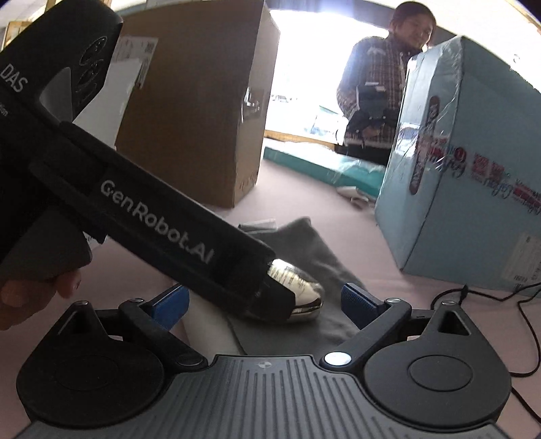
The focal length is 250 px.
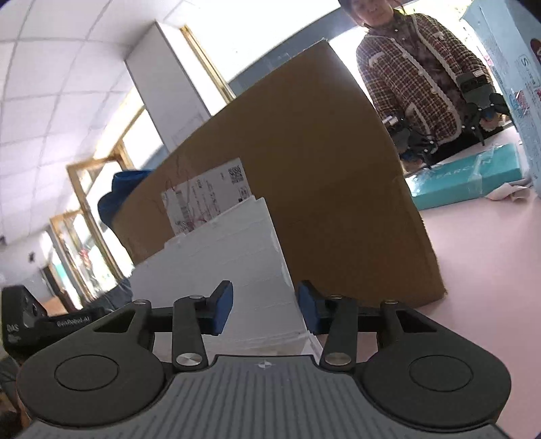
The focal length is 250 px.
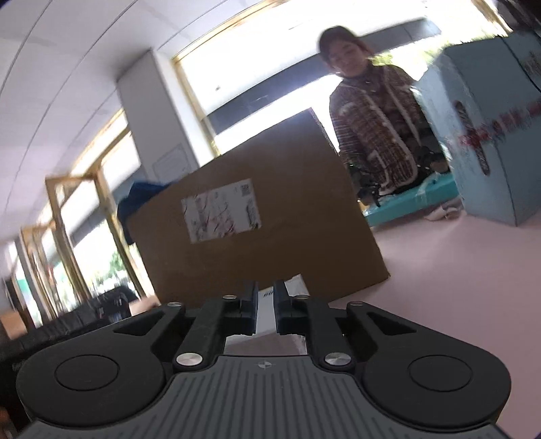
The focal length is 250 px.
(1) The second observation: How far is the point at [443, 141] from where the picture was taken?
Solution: 70.9 cm
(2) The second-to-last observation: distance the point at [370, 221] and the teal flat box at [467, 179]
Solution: 30.6 cm
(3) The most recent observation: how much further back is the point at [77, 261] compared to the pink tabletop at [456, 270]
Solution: 198.4 cm
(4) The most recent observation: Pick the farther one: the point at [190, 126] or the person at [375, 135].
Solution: the point at [190, 126]
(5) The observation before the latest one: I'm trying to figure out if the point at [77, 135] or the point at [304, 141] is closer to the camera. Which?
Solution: the point at [304, 141]
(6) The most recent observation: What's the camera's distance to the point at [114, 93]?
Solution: 199.7 cm
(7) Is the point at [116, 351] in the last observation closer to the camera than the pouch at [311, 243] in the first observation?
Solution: yes
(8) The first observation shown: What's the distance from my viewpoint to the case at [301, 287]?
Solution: 15.8 cm
